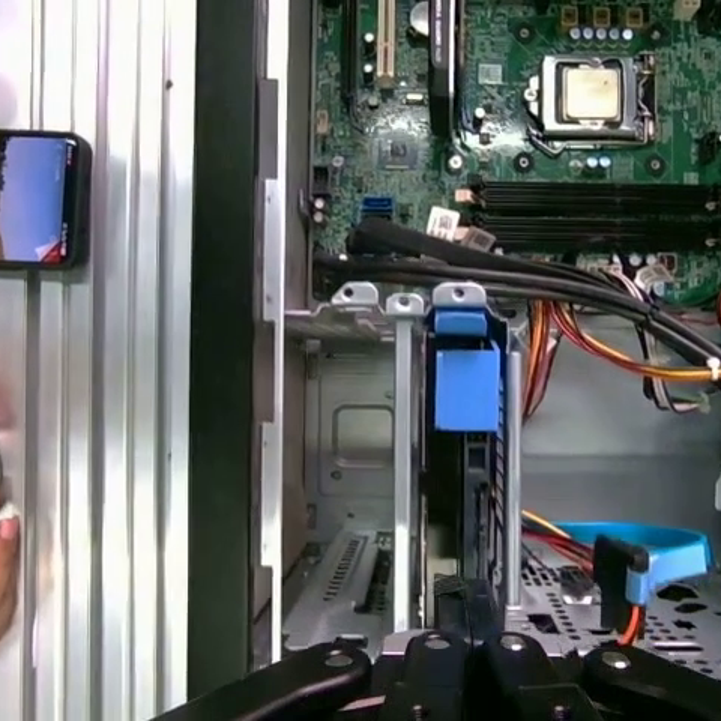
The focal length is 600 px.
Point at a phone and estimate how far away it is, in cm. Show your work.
Position in the image: (15, 199)
Opposite edges: (19, 131), (19, 268)
Size in pixels = 268 - 131 = 137 px
Real size: about 8.0 cm
Distance from the camera = focal length * real size / size in pixels = 600 * 8.0 / 137 = 35.0 cm
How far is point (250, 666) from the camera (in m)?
0.181
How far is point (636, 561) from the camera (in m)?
0.151
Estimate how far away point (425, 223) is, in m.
0.340
